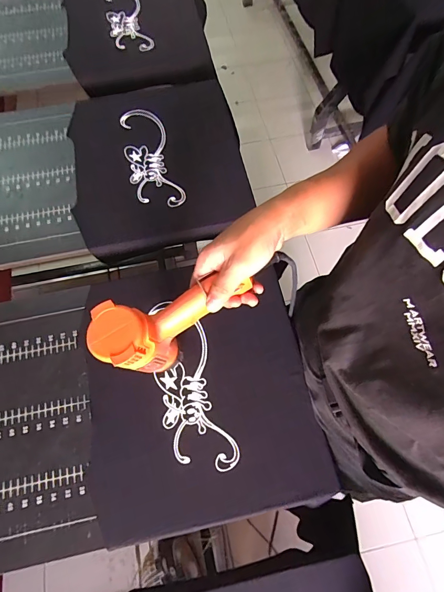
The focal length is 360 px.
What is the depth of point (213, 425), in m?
0.55
